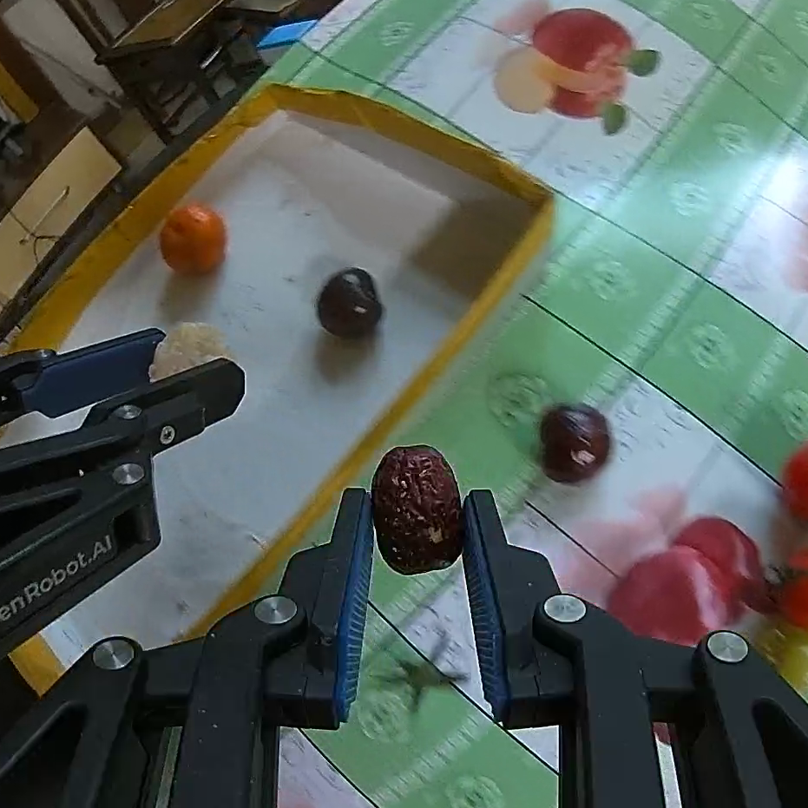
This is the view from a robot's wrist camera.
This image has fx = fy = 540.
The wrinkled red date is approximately 0.020 m in width.
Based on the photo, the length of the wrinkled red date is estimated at 0.029 m.
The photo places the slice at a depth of 0.167 m.
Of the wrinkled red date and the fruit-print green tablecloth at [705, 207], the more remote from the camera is the fruit-print green tablecloth.
